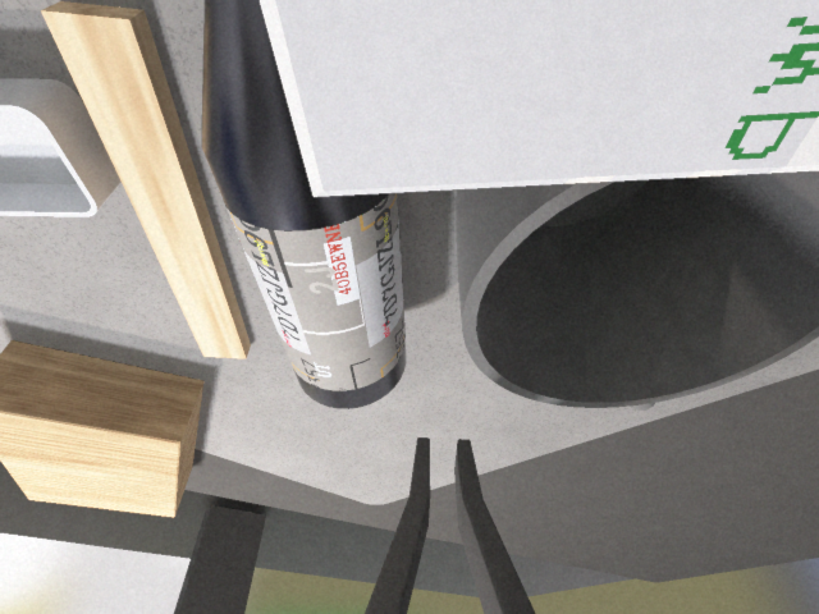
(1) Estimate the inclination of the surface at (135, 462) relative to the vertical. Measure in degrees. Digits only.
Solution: 90
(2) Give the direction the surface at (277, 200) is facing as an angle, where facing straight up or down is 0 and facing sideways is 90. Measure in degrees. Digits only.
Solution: 4
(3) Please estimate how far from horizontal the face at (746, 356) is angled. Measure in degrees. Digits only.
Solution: 90
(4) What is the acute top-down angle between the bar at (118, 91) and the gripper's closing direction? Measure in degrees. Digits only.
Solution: 85
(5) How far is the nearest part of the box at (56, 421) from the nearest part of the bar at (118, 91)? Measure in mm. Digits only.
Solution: 41
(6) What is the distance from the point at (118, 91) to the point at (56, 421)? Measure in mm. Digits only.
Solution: 179
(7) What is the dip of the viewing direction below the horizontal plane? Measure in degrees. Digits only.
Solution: 42
